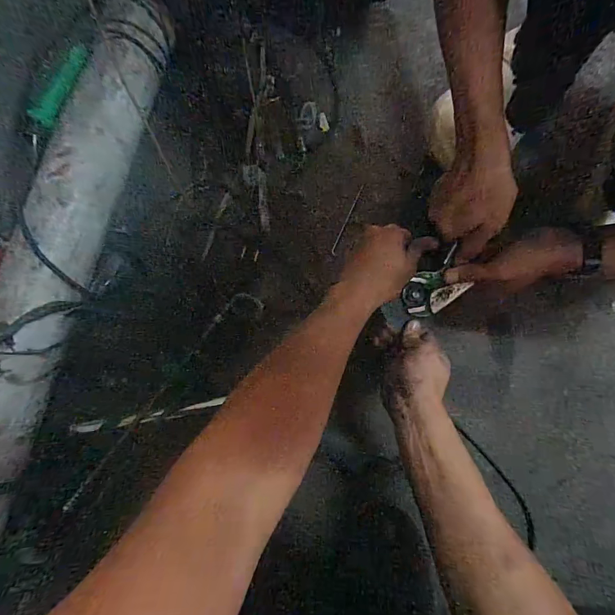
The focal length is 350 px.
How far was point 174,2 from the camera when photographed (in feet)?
1.46

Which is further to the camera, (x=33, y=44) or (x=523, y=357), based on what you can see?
(x=523, y=357)

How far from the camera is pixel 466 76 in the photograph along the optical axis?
350 mm

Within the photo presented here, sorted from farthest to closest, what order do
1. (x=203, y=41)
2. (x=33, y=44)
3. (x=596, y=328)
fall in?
(x=596, y=328) > (x=203, y=41) > (x=33, y=44)

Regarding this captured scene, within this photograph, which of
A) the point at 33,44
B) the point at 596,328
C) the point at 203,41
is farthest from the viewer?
the point at 596,328

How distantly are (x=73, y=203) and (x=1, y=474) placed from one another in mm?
308

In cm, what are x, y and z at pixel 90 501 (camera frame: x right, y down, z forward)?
(-26.1, 23.4, 42.3)

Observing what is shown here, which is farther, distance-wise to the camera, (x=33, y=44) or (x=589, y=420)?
(x=589, y=420)

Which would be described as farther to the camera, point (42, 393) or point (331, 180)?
point (331, 180)

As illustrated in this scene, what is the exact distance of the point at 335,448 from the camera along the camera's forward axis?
37.3cm

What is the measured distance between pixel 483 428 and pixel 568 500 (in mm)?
142

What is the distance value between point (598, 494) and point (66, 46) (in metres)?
0.87

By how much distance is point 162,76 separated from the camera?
45.7 cm

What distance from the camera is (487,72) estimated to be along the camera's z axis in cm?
34.1

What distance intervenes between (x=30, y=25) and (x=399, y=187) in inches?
17.89

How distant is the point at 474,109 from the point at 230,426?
37.9cm

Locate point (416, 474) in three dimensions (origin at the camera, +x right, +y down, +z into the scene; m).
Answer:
(0.108, 0.167, 0.350)

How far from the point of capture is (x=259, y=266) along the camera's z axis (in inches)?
18.95

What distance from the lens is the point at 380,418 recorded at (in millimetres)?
387

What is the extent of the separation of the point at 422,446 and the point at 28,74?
0.56 meters

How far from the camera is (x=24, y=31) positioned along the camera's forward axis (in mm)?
357

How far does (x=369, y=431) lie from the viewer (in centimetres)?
38.4

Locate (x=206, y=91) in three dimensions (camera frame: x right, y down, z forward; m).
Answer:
(-0.140, -0.298, 0.484)
